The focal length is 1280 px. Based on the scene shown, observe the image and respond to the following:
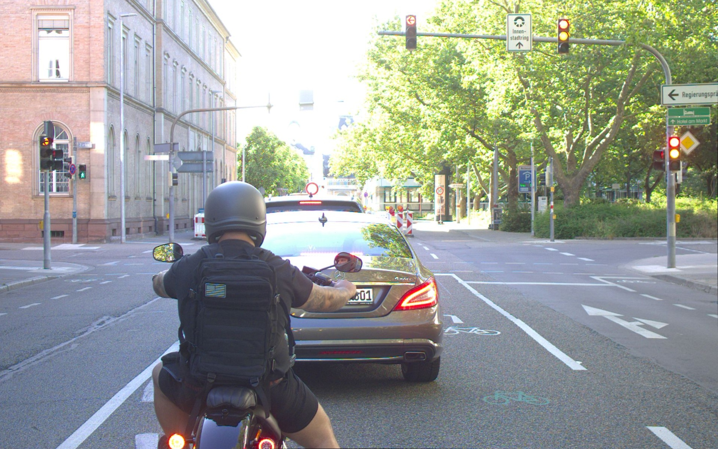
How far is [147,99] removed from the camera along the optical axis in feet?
180

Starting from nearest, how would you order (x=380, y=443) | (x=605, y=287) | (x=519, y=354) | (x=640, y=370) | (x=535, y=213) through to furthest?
(x=380, y=443)
(x=640, y=370)
(x=519, y=354)
(x=605, y=287)
(x=535, y=213)

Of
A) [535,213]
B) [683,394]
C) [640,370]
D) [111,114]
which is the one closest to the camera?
[683,394]

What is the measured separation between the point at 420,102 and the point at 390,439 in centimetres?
6964

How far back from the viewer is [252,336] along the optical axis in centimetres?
489

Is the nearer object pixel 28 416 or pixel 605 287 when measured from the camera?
pixel 28 416

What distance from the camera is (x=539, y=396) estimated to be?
401 inches

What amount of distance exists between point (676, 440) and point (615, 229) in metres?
45.8

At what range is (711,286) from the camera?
24235 millimetres

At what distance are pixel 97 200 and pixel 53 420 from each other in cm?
3995

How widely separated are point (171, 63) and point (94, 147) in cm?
1329

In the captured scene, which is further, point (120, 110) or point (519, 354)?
point (120, 110)

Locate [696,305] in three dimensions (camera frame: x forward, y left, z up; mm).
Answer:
(20333, -5393, -1344)

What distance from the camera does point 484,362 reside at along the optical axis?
12328 millimetres

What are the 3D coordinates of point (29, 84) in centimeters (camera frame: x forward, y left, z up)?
(4825, 1233, 508)

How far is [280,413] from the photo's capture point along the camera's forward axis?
5.10 meters

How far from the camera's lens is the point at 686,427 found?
8939 millimetres

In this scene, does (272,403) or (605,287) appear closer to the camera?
(272,403)

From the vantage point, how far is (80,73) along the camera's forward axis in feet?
160

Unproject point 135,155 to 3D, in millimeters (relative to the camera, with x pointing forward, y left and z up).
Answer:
(48776, 8413, 2423)

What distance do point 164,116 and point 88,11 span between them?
12525mm

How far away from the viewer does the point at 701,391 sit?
10.7 meters

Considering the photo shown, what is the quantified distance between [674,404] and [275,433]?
5.65m
